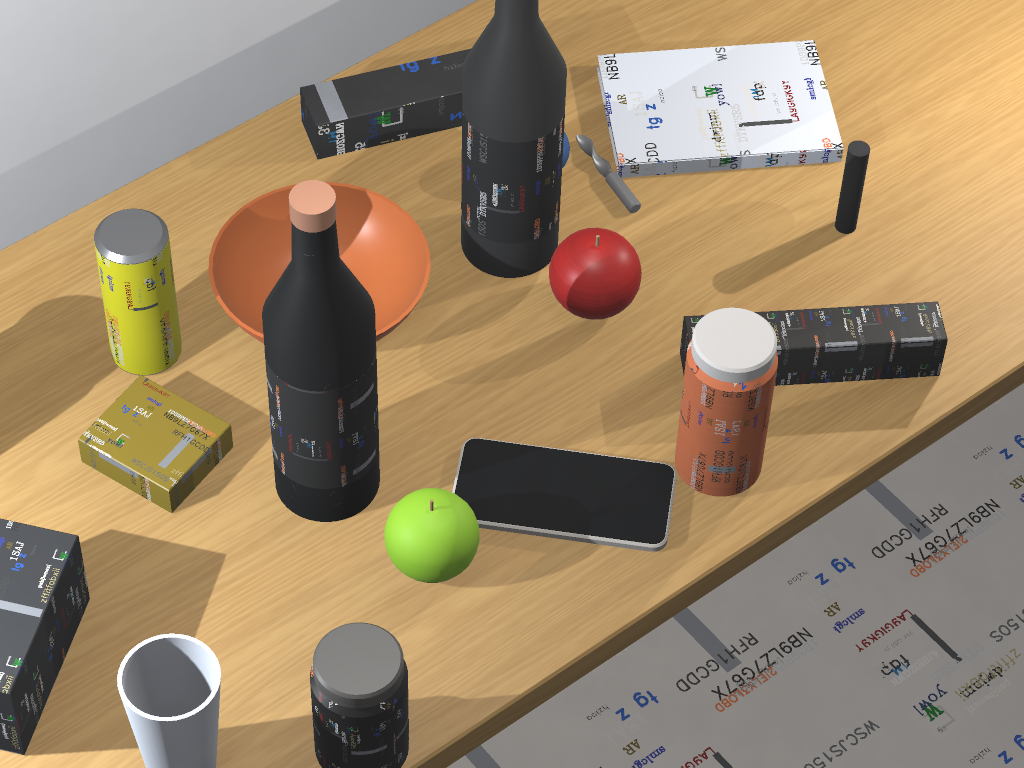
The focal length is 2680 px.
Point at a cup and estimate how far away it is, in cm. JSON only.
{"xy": [171, 691], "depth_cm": 176.4}
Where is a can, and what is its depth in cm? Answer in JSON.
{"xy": [138, 291], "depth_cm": 191.8}
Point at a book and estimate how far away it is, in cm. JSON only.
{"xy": [718, 109], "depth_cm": 216.3}
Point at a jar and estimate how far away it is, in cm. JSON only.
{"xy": [726, 401], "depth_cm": 184.6}
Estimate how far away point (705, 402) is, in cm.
185.6
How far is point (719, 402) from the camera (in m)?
1.848
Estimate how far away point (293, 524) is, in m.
1.915
